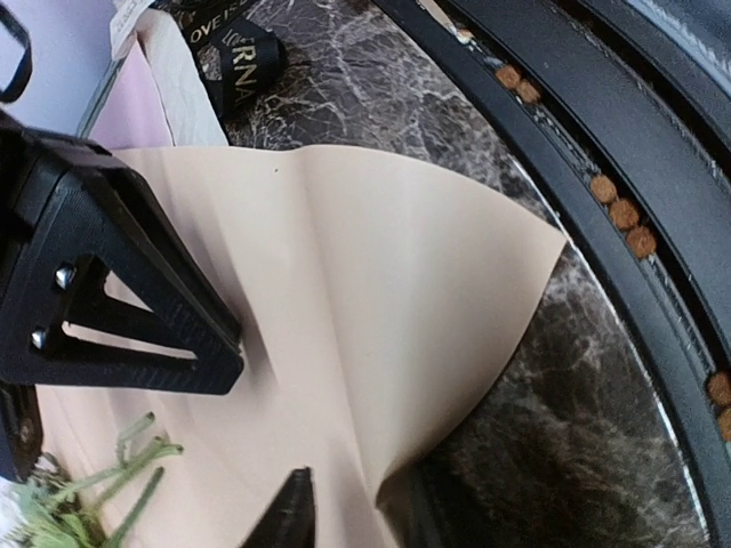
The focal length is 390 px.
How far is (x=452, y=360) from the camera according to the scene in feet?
0.32

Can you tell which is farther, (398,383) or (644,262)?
(398,383)

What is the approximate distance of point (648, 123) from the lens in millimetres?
74

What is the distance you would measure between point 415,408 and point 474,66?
10.0 centimetres

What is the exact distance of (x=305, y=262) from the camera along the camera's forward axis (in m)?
0.13

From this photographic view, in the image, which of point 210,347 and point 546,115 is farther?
point 210,347

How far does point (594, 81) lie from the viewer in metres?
0.08

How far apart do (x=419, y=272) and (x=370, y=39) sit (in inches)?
3.66

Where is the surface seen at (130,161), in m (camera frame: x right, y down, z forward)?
(-0.152, -0.077, 0.227)

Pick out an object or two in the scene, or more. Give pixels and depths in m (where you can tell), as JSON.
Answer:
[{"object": "table", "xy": [594, 377], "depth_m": 0.079}, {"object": "paper", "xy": [377, 263]}]

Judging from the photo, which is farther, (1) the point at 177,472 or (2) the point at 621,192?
(1) the point at 177,472

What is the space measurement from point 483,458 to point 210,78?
8.67 inches

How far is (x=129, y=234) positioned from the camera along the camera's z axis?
0.09m

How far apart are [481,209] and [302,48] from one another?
0.374ft

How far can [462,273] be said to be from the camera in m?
0.10

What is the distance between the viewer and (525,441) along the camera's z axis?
8.6cm

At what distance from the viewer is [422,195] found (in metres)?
0.10

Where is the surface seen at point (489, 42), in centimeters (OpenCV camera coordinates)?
(4.2, -7.2, 10.2)
